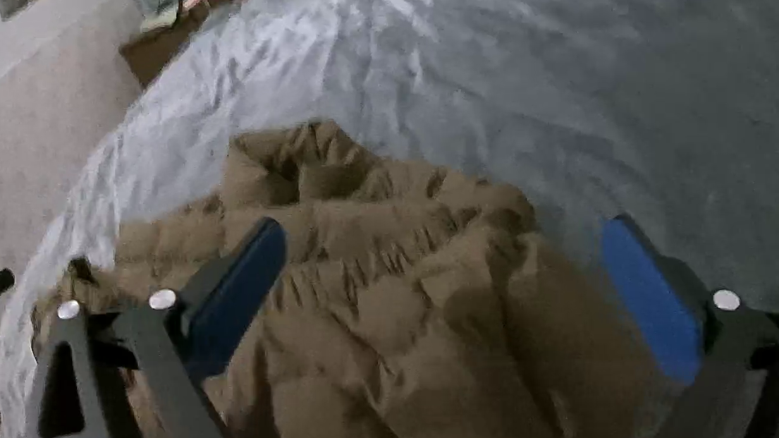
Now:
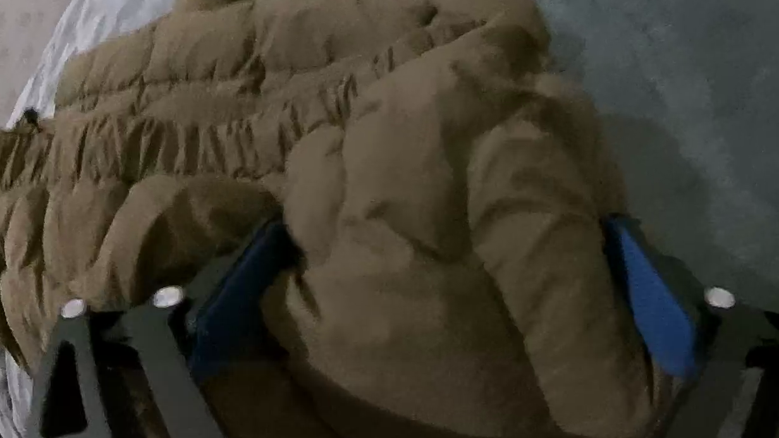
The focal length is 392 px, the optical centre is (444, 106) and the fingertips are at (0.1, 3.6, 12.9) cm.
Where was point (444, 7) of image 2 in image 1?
[454, 205]
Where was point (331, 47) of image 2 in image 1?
[377, 242]
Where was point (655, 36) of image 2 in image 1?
[619, 193]
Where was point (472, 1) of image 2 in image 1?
[473, 197]
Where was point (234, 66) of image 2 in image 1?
[304, 255]
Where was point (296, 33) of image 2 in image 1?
[350, 234]
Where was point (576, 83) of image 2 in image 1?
[558, 245]
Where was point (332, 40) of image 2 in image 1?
[378, 238]
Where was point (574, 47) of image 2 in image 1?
[555, 216]
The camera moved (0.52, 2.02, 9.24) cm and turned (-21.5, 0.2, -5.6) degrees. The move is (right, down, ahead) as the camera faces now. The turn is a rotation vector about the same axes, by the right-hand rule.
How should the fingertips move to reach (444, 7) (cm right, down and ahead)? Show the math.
In image 1: (454, 205)
Lens distortion: too large to triangulate
Estimated depth ≈ 22.3 cm
Right of the camera = (x - centre x) · depth / focal length = (444 - 444) · 22.3 / 392 = 0.0 cm
Down from the camera = (y - centre y) · depth / focal length = (7 - 106) · 22.3 / 392 = -5.6 cm
Offset = (right, down, depth) - fingertips = (0.0, -5.6, 22.3) - (0.1, 3.6, 12.9) = (-0.1, -9.2, 9.4) cm
Between the fingers? no
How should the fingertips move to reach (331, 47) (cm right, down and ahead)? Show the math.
In image 1: (377, 242)
Lens distortion: small
Corrected for the turn = (377, 242) rotated by (21.5, -0.2, 5.6) degrees = (374, 83)
Parallax in x = 374 - 331 = 43 px
Pixels from centre = 374 - 444 = -70 px
Depth = (focal length · move right - pixels from centre · move ahead) / parallax = (392 · 0.52 - (-70) · 9.24) / 43 = (203.84 - (-646.8)) / 43 = 850.64 / 43 = 19.8 cm
Right of the camera ≈ -6.0 cm
Down from the camera ≈ -3.1 cm
Offset = (right, down, depth) - fingertips = (-6.0, -3.1, 19.8) - (0.1, 3.6, 12.9) = (-6.1, -6.7, 6.9) cm
Between the fingers? no
